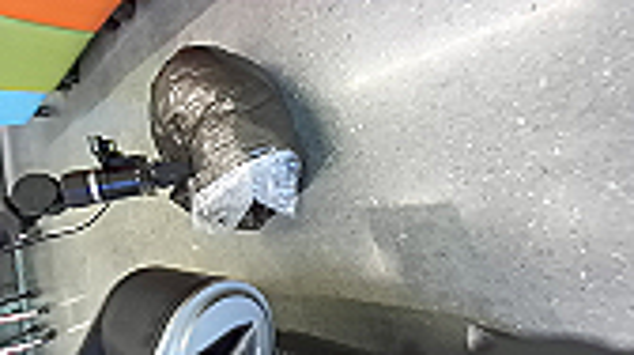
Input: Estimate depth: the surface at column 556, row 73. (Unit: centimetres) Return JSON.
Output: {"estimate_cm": 38.9}
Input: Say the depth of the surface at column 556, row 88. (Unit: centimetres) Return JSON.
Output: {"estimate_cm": 39.0}
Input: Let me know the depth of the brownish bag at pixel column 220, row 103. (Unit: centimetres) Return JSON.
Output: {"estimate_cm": 53.3}
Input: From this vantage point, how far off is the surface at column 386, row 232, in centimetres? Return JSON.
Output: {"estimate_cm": 54.3}
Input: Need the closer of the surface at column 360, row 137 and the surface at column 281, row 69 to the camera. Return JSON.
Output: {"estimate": "surface at column 360, row 137"}
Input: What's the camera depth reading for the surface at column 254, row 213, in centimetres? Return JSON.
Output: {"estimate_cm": 67.6}
